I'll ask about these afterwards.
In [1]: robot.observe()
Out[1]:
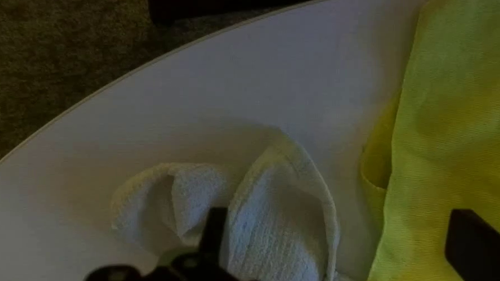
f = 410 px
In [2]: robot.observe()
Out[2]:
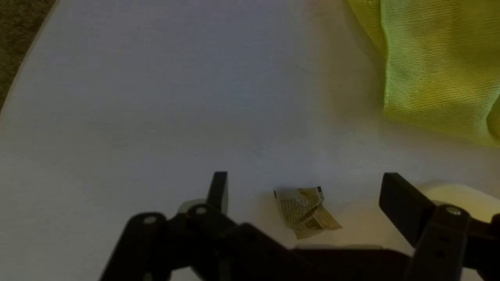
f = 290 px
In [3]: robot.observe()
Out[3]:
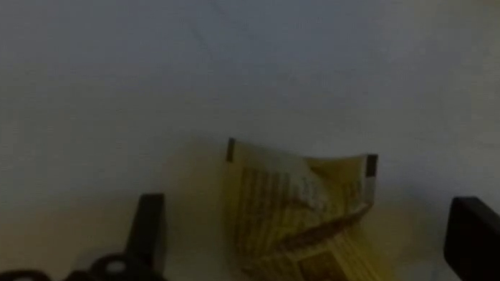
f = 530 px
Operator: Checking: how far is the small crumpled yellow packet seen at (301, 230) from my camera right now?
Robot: Depth: 150 mm.
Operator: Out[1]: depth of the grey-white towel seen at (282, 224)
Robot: Looks like 340 mm.
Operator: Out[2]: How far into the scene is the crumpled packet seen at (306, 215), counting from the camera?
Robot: I'd estimate 271 mm.
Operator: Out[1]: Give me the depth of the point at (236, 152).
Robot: Somewhere near 333 mm.
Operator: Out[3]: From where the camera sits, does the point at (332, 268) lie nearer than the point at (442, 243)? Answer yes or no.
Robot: yes
